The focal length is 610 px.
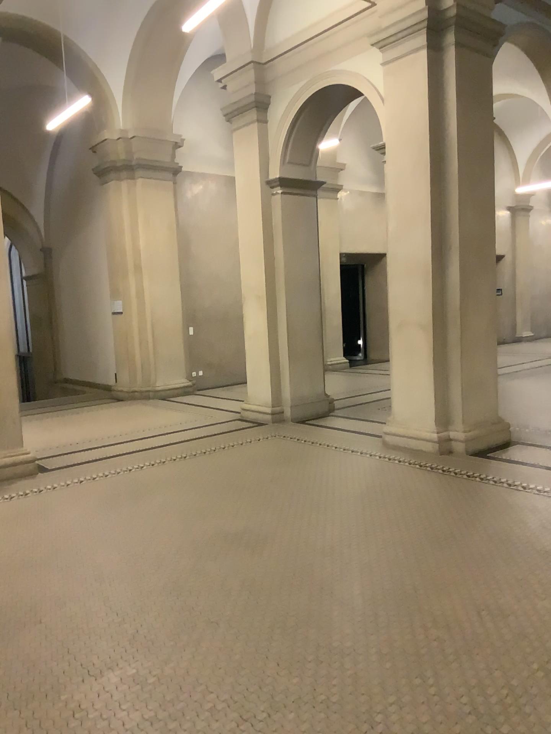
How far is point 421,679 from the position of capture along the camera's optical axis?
8.18ft

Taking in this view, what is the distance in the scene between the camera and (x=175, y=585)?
3449 millimetres

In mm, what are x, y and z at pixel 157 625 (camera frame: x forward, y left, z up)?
(3033, 579, -1325)

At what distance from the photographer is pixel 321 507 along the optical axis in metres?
4.57

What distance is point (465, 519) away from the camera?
13.8 ft

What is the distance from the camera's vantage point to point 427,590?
10.5ft

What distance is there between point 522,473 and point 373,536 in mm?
1729

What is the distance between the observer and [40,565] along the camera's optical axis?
3816mm

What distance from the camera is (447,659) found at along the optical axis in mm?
2611

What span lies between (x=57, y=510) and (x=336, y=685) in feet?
9.91

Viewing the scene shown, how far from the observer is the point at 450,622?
9.50ft

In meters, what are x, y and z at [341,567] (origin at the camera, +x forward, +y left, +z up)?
(3.55, -0.39, -1.22)

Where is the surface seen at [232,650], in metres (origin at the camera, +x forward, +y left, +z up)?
(2.77, 0.19, -1.33)

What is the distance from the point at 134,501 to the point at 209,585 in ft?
5.43

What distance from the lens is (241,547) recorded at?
154 inches
